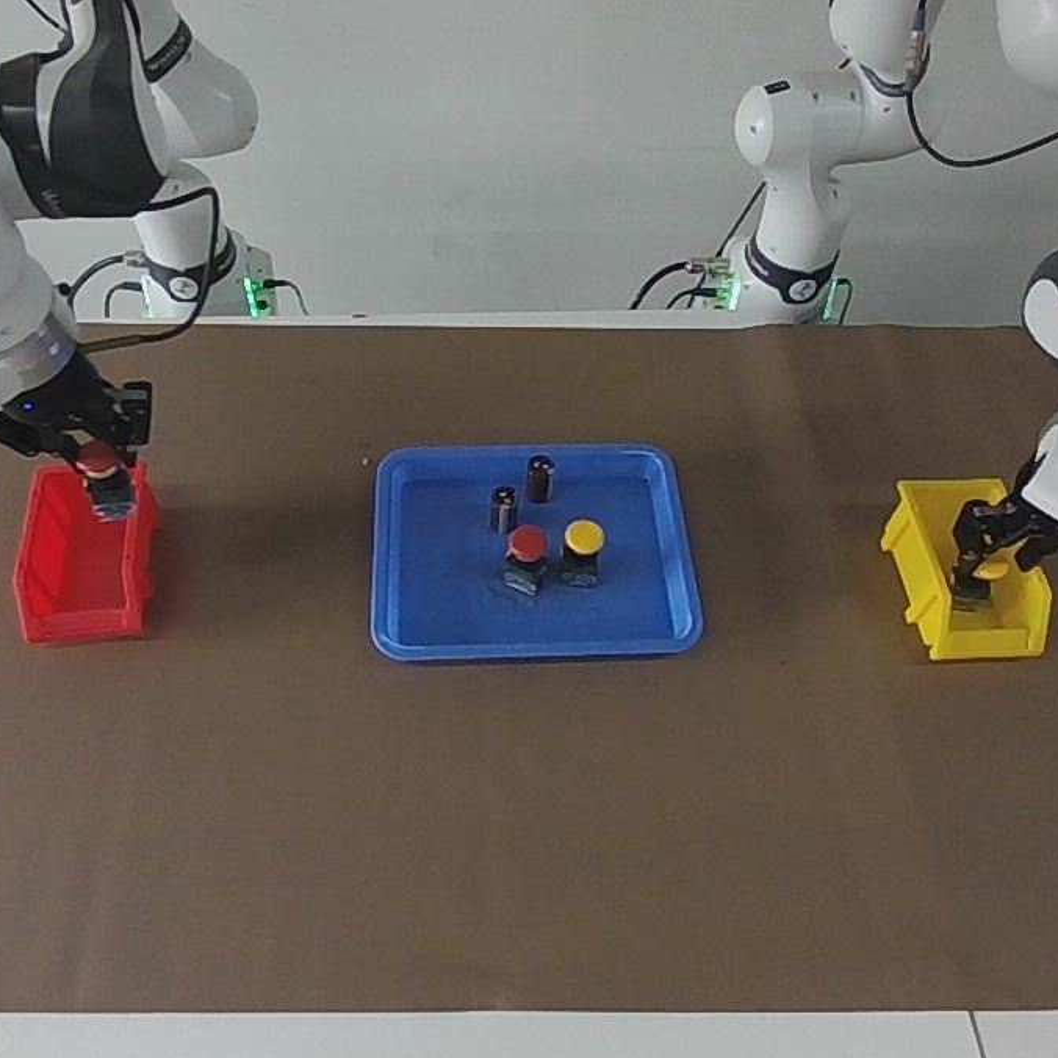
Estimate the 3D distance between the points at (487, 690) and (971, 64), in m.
1.439
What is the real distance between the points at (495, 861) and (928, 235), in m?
1.645
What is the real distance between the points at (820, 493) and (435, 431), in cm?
45.0
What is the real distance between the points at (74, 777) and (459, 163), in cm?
128.6
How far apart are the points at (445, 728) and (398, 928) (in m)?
0.184
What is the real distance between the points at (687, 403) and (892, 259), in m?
1.086
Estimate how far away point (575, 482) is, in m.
1.099
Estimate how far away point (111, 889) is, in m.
0.834
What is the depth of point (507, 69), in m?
1.621
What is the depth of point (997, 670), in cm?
96.7
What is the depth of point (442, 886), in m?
0.841
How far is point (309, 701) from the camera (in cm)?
94.0
